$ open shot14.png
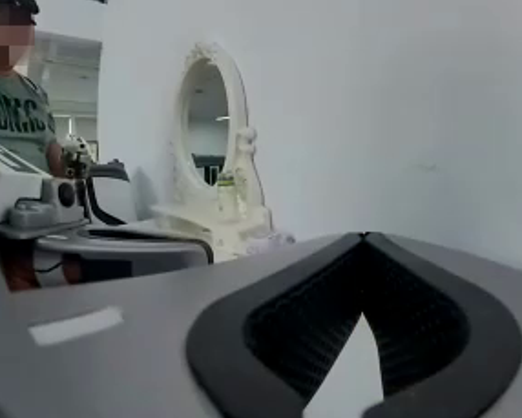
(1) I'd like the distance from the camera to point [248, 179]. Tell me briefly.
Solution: Point [248, 179] sits about 107.8 centimeters away.
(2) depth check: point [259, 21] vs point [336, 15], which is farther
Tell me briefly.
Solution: Point [259, 21].
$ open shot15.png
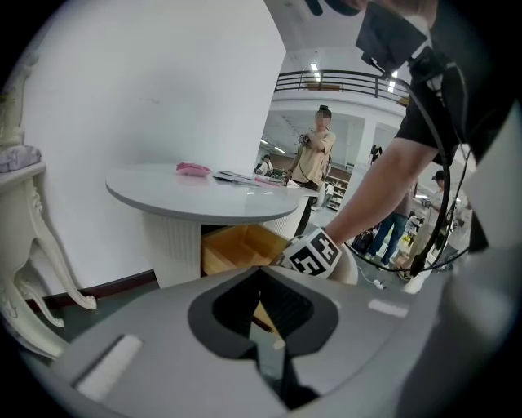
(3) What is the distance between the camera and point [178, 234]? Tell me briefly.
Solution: It's about 22.0 centimeters away.
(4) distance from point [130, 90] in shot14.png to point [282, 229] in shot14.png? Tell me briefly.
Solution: Approximately 171.0 centimeters.
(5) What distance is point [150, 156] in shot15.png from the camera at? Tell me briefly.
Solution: It's roughly 41.1 centimeters from the lens.
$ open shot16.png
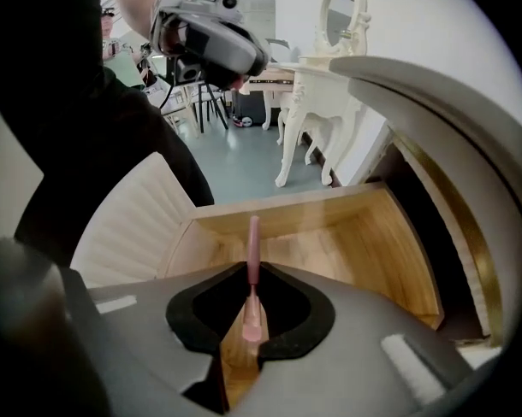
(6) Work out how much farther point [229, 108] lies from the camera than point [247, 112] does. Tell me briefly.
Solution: Point [229, 108] is farther by 43.3 centimeters.
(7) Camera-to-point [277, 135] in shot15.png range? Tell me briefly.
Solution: Roughly 465.6 centimeters.
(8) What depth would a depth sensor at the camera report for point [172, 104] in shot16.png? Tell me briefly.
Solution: Its depth is about 132.1 centimeters.
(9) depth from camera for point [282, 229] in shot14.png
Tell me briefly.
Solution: 104.5 centimeters, roughly.
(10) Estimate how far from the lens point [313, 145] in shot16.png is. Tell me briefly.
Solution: That's 108.3 centimeters.
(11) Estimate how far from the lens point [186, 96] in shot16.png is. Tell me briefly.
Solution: That's 120.8 centimeters.
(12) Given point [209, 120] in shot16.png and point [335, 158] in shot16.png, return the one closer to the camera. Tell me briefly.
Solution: Should be point [335, 158] in shot16.png.
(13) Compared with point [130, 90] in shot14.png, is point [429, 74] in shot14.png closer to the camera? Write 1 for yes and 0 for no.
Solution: 1
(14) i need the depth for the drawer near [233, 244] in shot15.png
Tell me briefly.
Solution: The depth is 42.9 centimeters.
